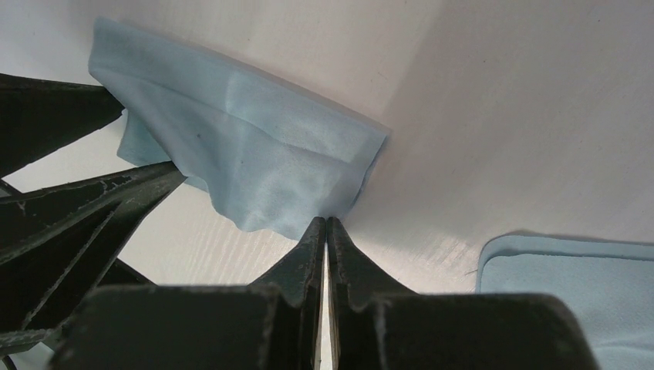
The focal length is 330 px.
The estimated depth of the spot at pixel 558,140 from the camera is 10.9 cm.
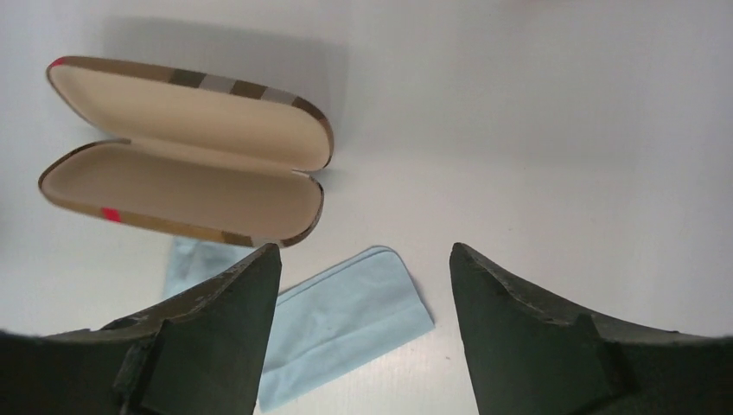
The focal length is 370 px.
The estimated depth of the spot at pixel 298,240 from the camera is 19.6 cm.
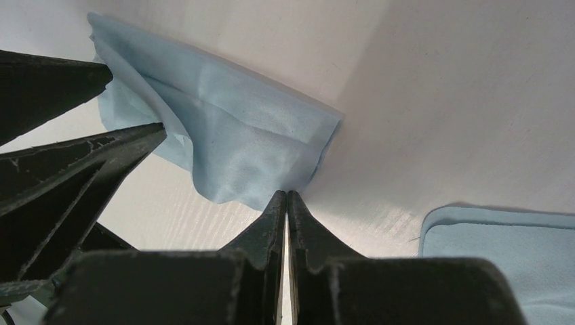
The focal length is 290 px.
The estimated depth of the spot at pixel 535,205 from the camera is 11.4 cm.
